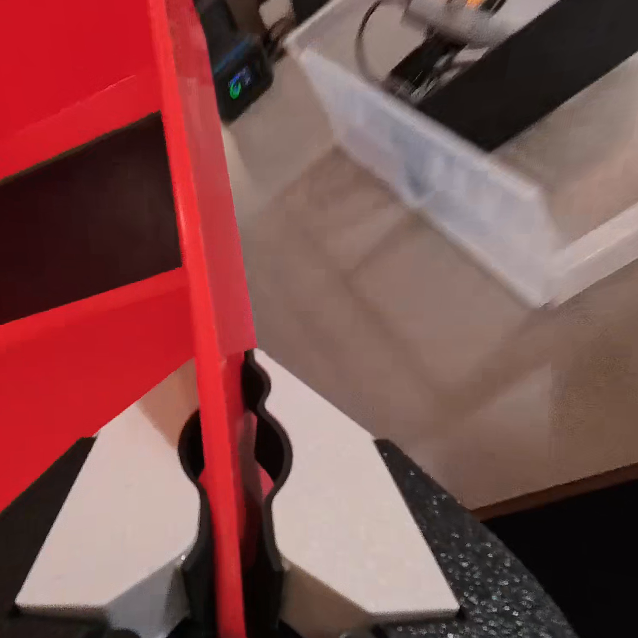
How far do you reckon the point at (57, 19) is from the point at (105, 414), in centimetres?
about 19.7 centimetres
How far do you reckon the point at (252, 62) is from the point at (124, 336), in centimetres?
about 47.2 centimetres
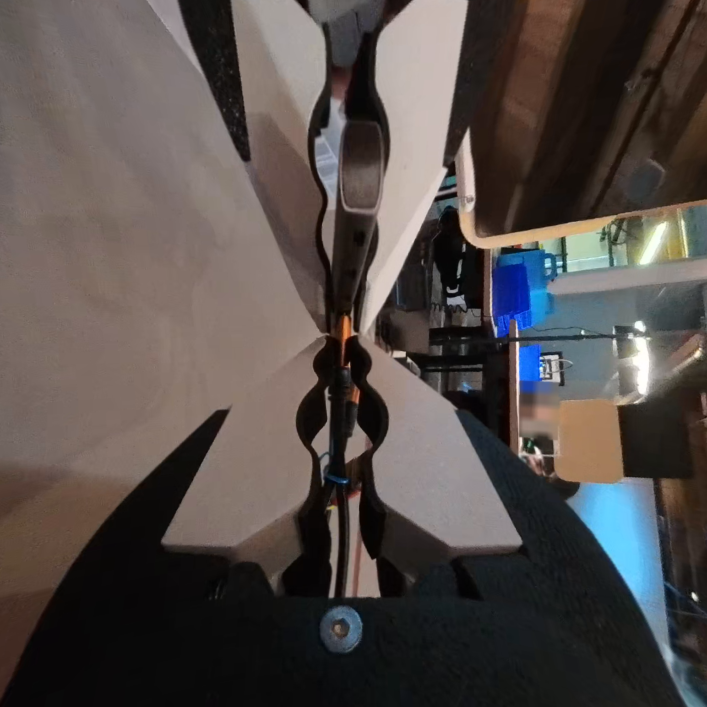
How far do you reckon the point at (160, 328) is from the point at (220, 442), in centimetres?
about 22.0 centimetres
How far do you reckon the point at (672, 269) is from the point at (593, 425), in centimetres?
about 298.3 centimetres
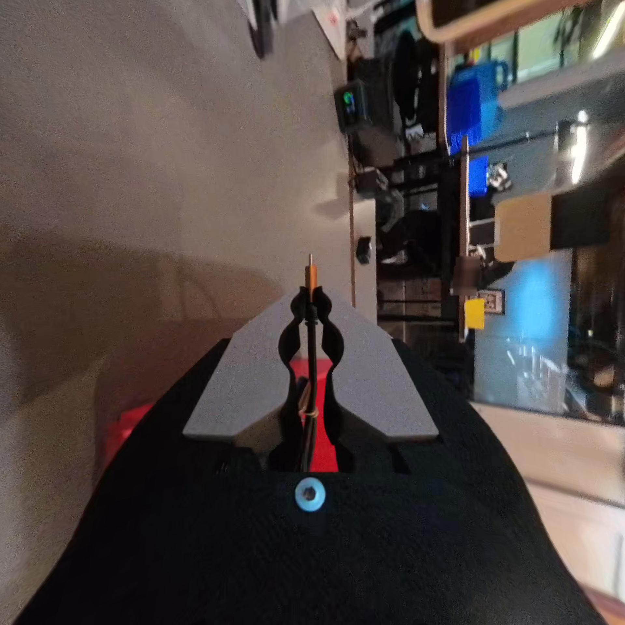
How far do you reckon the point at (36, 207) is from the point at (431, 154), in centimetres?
about 225.6 centimetres
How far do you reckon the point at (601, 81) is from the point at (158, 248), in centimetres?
about 460.3 centimetres
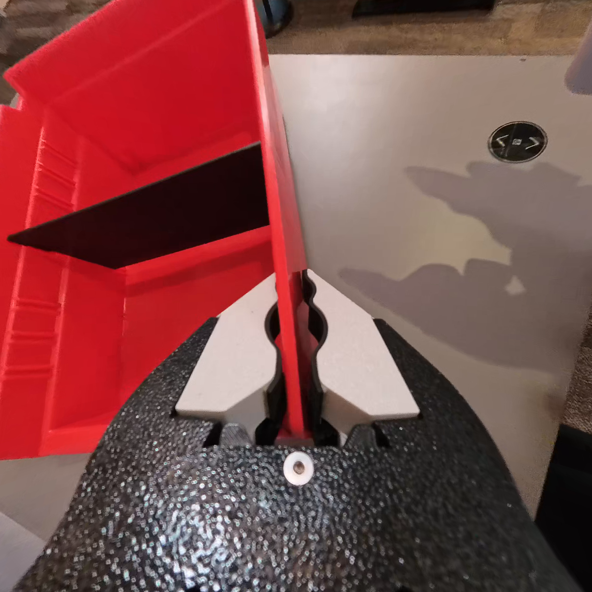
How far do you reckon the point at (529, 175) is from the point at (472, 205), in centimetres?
about 4.1 centimetres
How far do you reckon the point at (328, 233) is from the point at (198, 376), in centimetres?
about 16.2 centimetres
